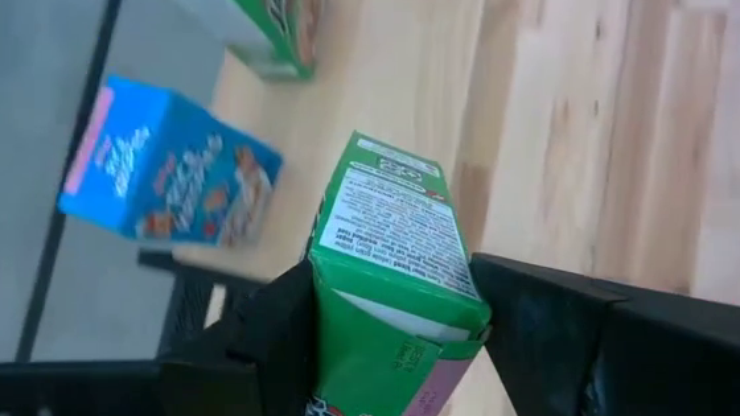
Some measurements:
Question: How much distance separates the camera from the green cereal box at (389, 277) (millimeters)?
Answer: Around 88 millimeters.

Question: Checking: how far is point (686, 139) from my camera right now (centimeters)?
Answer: The camera is 38.9 centimeters from point (686, 139).

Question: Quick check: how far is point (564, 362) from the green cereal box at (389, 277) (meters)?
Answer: Approximately 0.035 meters.

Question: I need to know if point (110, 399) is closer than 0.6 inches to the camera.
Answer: Nope

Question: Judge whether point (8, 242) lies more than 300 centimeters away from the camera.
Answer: Nope

